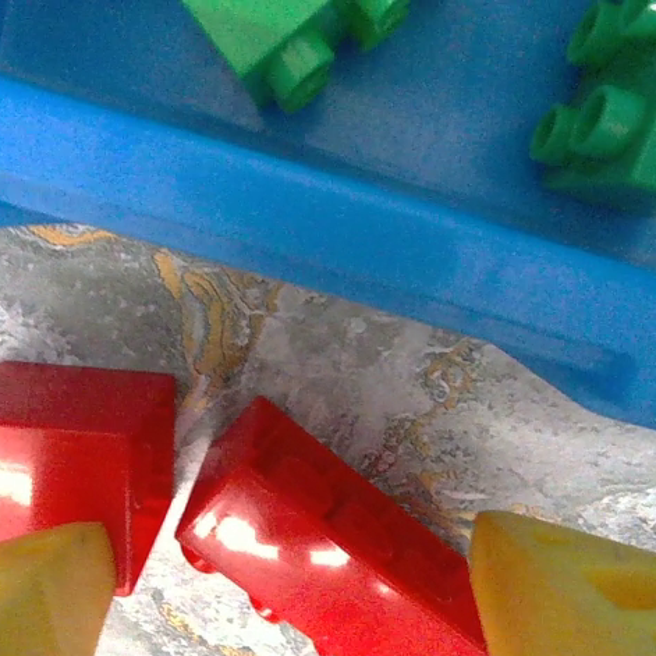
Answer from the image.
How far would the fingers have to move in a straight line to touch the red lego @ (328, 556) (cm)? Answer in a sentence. From the fingertips, the distance to the red lego @ (328, 556) comes to 0.7 cm.
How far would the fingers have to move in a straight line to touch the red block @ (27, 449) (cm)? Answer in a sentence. From the fingertips, the distance to the red block @ (27, 449) comes to 4.7 cm.
